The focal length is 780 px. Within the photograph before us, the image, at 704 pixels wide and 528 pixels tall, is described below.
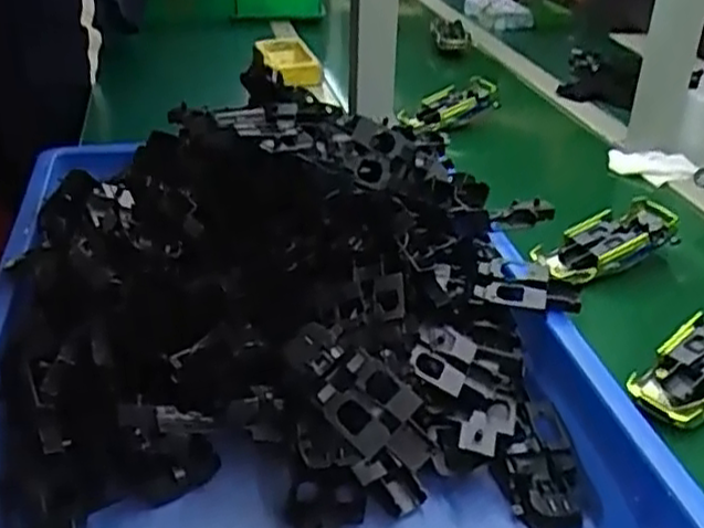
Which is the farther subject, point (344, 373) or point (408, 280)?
point (408, 280)

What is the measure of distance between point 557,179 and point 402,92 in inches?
14.46

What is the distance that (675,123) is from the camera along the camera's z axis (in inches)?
36.36

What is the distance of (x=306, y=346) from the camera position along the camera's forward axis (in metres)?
0.452

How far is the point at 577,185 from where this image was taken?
1.609 metres

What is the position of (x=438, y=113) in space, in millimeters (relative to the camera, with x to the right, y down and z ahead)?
(114, -200, 1032)

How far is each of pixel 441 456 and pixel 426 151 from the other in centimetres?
24.4

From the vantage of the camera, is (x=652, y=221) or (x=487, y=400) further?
(x=652, y=221)

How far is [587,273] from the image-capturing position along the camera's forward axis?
69.4 centimetres

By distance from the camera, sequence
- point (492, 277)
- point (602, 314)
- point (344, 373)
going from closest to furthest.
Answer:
point (344, 373)
point (492, 277)
point (602, 314)

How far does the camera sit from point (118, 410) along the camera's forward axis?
437mm

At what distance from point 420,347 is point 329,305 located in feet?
0.205

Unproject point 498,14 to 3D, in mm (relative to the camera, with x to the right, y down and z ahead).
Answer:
(294, -499, 1560)

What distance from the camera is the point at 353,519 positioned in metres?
0.436

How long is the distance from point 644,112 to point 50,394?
75.8 cm

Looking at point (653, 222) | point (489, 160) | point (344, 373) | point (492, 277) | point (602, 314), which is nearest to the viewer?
point (344, 373)

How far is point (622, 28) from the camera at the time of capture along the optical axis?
155.7 cm

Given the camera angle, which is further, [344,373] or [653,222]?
[653,222]

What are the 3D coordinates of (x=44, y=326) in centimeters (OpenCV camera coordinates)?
(-18.2, 3.7, 46.0)

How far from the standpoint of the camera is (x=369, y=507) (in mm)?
446

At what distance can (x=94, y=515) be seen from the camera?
0.424 meters

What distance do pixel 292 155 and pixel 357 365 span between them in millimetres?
144

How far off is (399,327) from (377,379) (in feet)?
0.132
